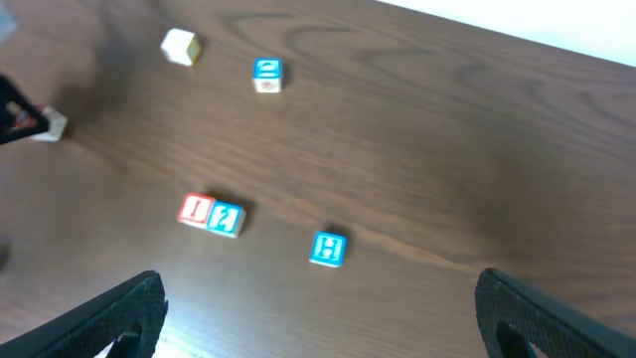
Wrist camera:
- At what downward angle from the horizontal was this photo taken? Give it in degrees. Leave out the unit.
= 72
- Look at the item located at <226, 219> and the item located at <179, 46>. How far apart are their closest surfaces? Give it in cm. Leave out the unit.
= 19.7
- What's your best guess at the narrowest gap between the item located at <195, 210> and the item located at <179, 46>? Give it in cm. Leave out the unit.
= 18.2
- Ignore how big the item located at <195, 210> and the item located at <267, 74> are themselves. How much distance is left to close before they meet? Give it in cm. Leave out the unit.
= 14.9
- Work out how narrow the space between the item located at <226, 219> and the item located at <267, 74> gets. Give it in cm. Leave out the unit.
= 15.2
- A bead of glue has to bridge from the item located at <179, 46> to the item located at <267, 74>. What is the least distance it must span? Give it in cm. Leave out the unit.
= 8.5
